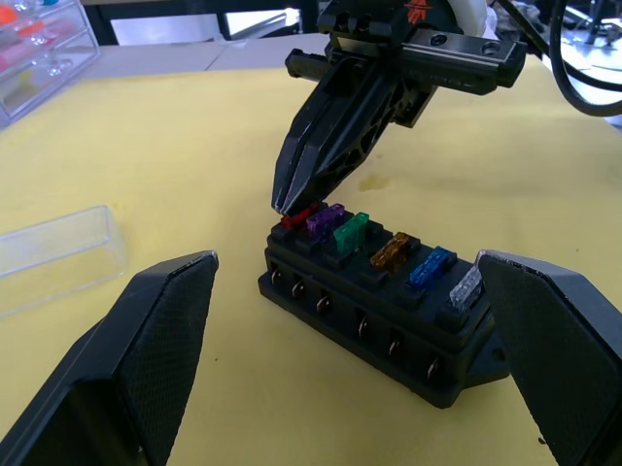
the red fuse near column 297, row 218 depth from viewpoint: 166 mm.
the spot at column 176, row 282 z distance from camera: 76 mm.
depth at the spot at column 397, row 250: 147 mm.
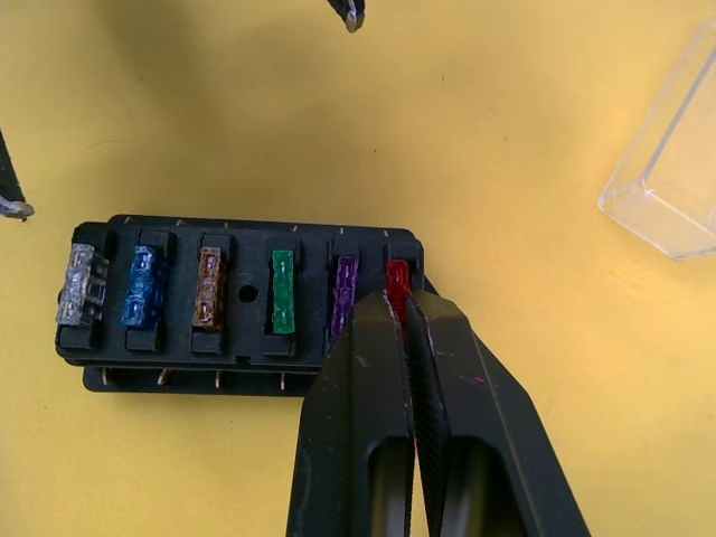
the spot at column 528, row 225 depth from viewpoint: 149 mm.
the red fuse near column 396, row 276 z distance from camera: 104 mm.
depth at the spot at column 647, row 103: 160 mm.
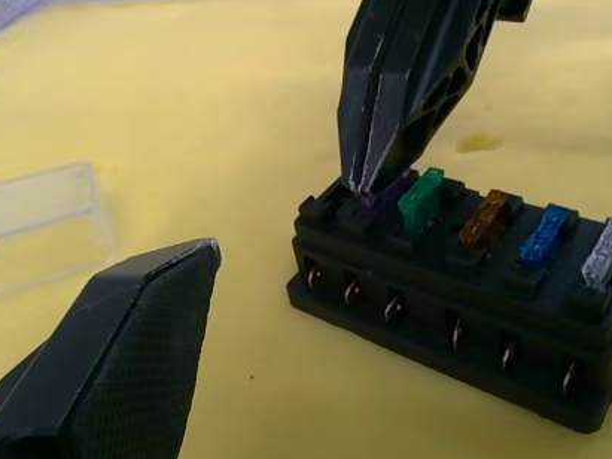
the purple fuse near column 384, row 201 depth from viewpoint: 168 mm.
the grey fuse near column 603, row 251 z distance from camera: 137 mm.
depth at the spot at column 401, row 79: 147 mm.
